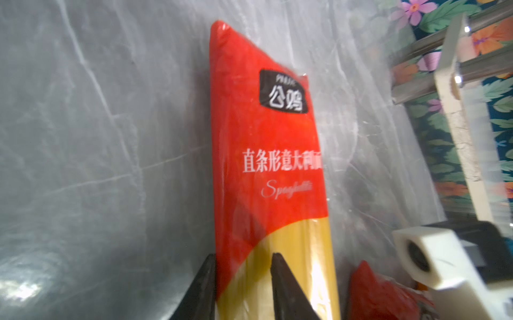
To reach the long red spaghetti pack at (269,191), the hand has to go right.
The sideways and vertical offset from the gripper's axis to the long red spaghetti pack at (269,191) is 0.011 m to the right and 0.031 m up.
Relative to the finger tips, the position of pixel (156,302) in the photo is lower.
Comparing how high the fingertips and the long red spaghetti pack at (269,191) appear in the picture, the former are lower.
